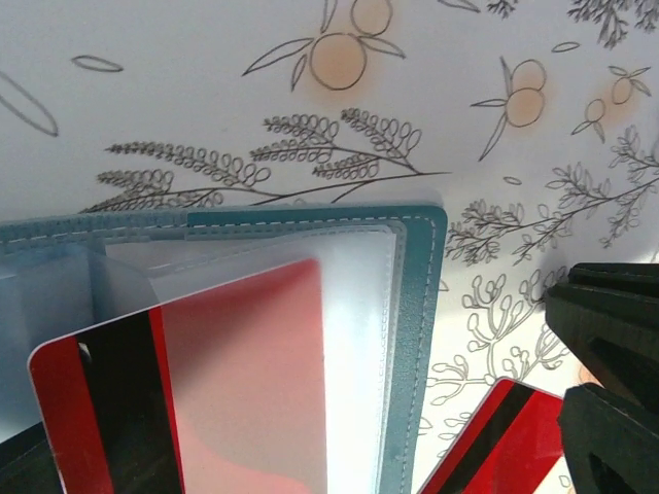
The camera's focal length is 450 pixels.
### Estimate how far point (421, 96) lies from point (93, 170) in the physical scene. Answer in a sentence.
I get 66 millimeters.

### Which is at a greater distance from the camera, point (479, 292) or point (124, 457)? Tell me briefly.
Probably point (479, 292).

### Is it the case that point (66, 453) is closer to the camera than point (408, 402)?
Yes.

